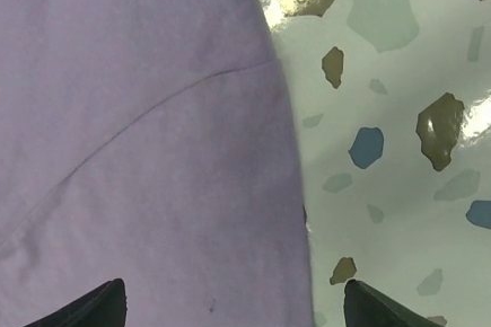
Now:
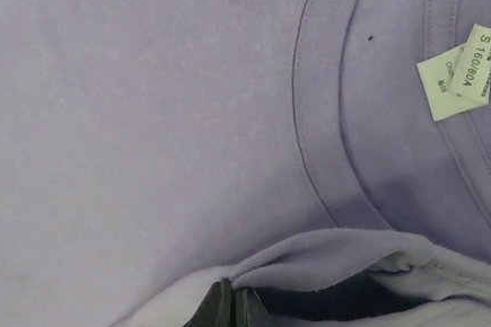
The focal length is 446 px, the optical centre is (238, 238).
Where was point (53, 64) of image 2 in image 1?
out of view
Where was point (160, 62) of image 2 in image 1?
out of view
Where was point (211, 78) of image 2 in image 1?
out of view
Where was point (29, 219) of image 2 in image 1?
out of view
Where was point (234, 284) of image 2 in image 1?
on the gripper
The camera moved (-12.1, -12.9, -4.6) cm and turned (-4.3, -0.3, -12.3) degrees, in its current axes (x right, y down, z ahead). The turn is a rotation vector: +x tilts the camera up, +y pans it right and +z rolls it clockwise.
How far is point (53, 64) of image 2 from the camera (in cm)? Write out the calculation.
Match in image 1: out of view, so can't triangulate
Estimated depth ≈ 24.4 cm
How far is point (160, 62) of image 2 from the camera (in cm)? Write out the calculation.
Match in image 1: out of view, so can't triangulate
Estimated depth ≈ 22.0 cm
